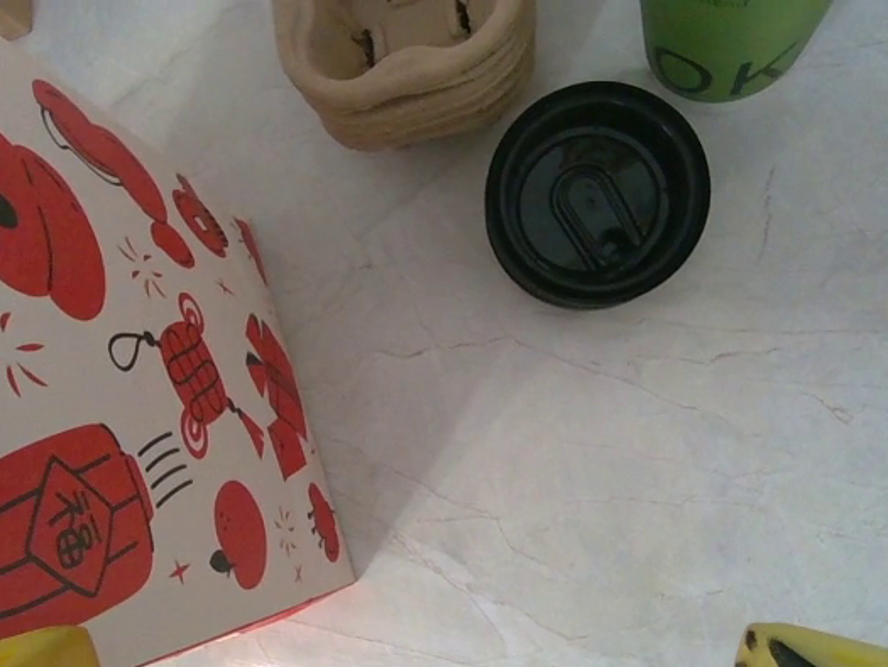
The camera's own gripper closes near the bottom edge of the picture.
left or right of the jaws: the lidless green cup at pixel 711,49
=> Right, judging by the image.
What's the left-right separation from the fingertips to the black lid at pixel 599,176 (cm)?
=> Probably 8.2 cm right.
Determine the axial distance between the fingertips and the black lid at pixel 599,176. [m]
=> About 0.236 m.
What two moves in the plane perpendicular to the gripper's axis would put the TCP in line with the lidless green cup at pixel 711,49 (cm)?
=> Move 11.4 cm right and 8.4 cm up.
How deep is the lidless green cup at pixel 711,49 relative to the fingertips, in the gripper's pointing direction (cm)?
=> It's 21.8 cm.
